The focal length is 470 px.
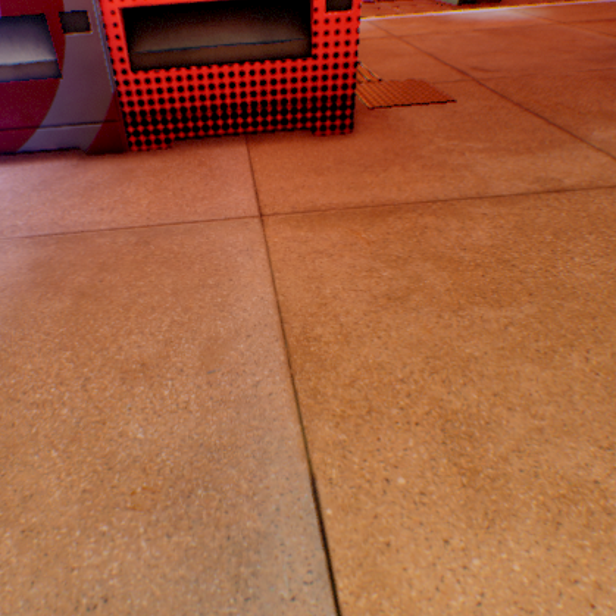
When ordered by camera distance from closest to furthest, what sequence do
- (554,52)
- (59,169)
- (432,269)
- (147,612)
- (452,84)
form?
(147,612)
(432,269)
(59,169)
(452,84)
(554,52)

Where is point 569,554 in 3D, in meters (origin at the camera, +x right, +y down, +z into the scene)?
(0.41, 0.39, 0.88)

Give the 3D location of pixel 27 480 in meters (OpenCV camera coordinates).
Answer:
(-0.56, 0.34, 0.91)

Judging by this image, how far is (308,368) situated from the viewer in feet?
3.78

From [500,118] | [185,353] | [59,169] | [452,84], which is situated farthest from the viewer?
[452,84]

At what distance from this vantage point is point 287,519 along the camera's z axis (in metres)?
0.89

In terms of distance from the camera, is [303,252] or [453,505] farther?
[303,252]

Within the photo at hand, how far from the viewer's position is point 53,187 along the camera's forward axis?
186cm

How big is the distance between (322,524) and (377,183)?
53.9 inches

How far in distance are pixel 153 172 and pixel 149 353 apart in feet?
3.67

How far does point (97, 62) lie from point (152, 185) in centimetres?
62

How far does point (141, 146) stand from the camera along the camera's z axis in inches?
84.5

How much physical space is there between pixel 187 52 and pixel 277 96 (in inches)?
17.9

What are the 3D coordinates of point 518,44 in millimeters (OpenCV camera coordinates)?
(1635, -2085, 3747)

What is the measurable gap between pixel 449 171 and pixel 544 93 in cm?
128

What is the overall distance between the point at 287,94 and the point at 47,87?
43.1 inches

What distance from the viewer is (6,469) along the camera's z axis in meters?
0.92

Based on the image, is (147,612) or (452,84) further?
(452,84)

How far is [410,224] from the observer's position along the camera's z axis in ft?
5.45

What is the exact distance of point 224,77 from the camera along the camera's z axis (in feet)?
6.62

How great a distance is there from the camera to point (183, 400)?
1.06m

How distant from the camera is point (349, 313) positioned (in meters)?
1.30

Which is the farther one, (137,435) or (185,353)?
(185,353)
